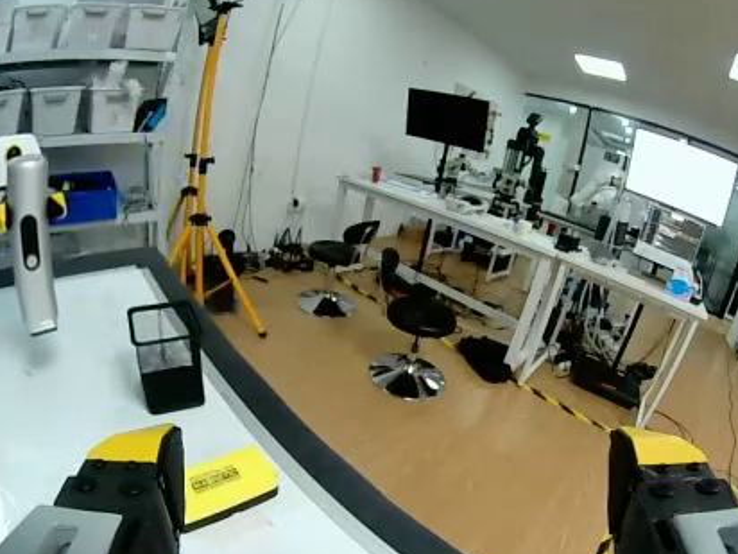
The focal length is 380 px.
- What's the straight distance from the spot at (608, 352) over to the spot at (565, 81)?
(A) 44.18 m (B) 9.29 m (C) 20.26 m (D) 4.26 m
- D
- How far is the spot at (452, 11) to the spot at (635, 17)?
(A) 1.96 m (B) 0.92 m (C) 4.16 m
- A
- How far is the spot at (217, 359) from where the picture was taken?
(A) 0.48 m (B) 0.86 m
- A
